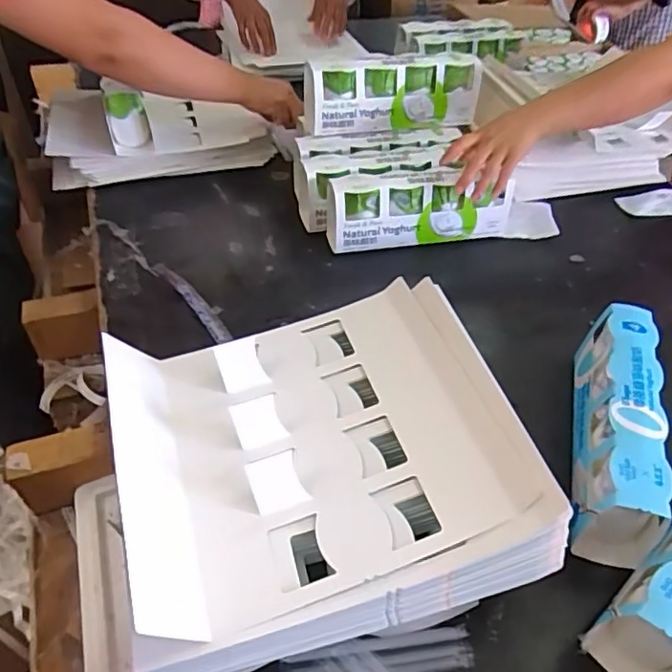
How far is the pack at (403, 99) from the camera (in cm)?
92.7
